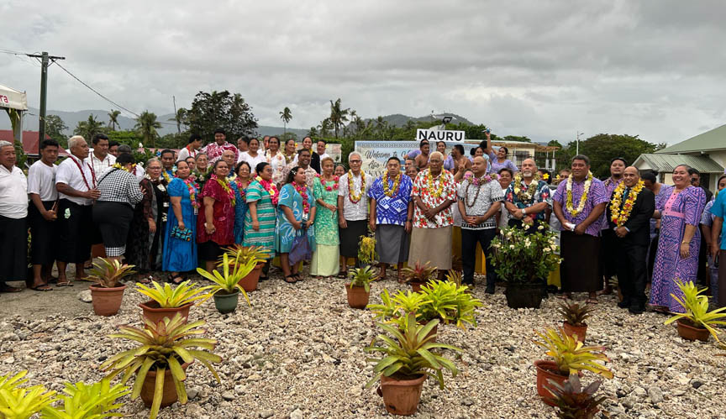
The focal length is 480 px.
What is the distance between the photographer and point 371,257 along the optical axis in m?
6.92

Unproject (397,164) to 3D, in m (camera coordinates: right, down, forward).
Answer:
(0.50, -0.65, 6.98)

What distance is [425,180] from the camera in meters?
6.77

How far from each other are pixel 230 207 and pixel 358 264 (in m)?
2.35

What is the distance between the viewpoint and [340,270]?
7.44 metres

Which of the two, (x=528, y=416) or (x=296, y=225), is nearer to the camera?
(x=528, y=416)

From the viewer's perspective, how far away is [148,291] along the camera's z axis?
4121 mm

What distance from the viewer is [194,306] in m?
5.58

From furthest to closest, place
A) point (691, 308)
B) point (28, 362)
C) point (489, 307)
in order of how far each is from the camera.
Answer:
point (489, 307) → point (691, 308) → point (28, 362)

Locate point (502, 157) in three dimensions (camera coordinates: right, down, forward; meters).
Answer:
(2.48, -0.93, 8.52)

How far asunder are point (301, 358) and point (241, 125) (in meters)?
33.2

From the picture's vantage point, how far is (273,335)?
4.80 m

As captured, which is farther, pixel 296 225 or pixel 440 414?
pixel 296 225

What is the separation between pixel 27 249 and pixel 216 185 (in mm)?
2345

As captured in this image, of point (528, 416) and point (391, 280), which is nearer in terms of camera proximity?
point (528, 416)

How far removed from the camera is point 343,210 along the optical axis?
726 cm

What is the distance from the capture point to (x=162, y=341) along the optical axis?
3178mm

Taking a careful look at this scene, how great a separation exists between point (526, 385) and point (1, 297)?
5.86 meters

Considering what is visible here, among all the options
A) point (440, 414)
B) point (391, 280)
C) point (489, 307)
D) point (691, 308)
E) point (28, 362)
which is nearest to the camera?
point (440, 414)

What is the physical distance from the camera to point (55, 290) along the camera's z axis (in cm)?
598

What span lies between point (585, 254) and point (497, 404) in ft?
10.7

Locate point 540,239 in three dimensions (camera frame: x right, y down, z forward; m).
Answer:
(2.12, 0.36, 5.69)

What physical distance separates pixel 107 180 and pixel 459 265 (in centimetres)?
499
